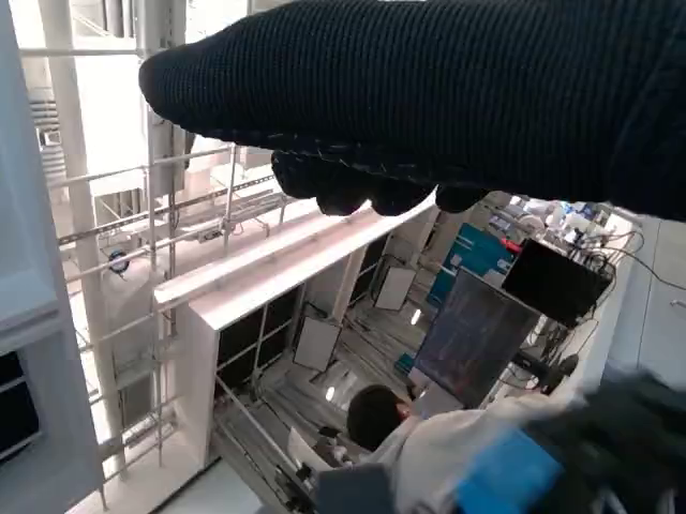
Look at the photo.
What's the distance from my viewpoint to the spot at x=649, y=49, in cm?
approximately 4.8 cm

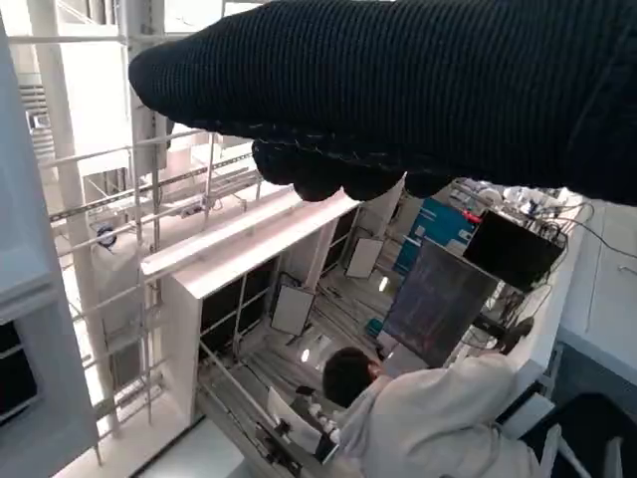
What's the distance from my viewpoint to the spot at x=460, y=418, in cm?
approximately 86.3 cm

